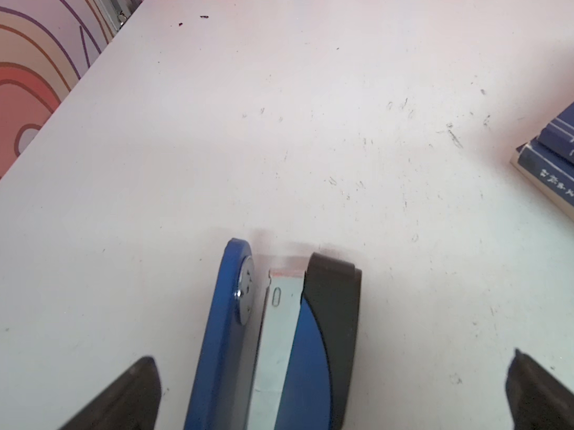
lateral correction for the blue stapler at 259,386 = 2.6 centimeters to the left.
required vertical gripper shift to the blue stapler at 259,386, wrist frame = 3.8 centimeters down.
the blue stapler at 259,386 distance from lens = 13.3 centimeters.
